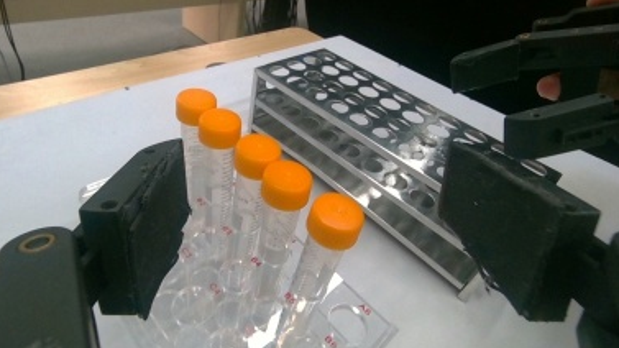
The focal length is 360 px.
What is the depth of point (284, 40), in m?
0.641
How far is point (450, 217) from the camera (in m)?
0.096
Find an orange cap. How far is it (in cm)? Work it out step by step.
Pixel: (337, 215)
Edge pixels: (311, 211), (360, 231)
Span in pixels = √((360 - 311)² + (231 - 211)²) = 53 px
Real span ≈ 1.9 cm
Distance = focal length · real span / span in pixels = 360 · 1.9 / 53 = 12.9 cm
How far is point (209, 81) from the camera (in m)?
0.446
